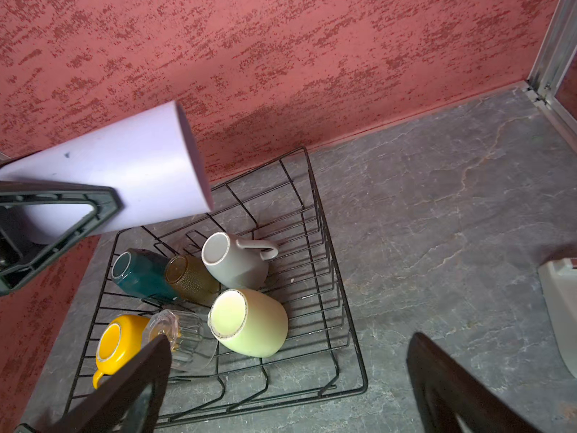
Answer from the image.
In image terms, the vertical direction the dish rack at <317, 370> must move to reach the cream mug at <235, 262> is up.
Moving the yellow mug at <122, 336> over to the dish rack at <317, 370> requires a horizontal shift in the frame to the right.
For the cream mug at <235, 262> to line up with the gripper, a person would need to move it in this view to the right.
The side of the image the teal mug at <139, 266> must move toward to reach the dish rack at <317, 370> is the right.
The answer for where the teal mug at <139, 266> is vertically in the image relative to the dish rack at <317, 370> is up.
